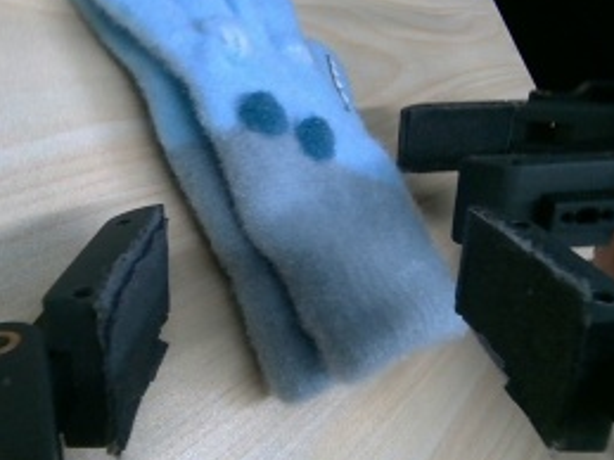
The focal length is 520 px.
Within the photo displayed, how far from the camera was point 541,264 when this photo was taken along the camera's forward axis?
0.078 metres

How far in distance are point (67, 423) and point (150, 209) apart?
1.43 inches

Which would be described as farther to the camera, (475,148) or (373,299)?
(475,148)

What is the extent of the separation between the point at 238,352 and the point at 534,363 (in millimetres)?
70

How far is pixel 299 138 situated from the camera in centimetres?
12.9

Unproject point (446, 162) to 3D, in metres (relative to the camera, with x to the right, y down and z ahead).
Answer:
(0.049, -0.024, 0.185)

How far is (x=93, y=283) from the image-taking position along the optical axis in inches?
2.58

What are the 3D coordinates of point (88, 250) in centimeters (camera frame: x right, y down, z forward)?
(-3.2, 0.3, 7.4)

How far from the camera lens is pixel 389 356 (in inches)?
4.84

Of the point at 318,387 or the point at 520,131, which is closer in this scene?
the point at 318,387

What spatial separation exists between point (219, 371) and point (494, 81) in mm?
290

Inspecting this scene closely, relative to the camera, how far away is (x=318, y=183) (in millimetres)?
131

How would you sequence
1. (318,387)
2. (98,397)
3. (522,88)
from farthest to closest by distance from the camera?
(522,88) > (318,387) > (98,397)

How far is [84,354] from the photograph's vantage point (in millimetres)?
63

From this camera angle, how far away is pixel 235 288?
0.400 ft

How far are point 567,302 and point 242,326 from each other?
0.078 m

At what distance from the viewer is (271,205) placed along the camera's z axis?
0.391ft

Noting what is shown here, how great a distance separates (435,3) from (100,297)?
29.9 centimetres

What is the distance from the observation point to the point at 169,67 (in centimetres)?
11.9

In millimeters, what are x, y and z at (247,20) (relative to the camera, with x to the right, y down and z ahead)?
(-16, -57, 136)

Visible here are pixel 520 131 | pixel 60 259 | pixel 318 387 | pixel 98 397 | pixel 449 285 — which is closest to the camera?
pixel 98 397

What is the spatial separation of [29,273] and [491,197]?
105 millimetres

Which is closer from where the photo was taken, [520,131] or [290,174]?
[290,174]
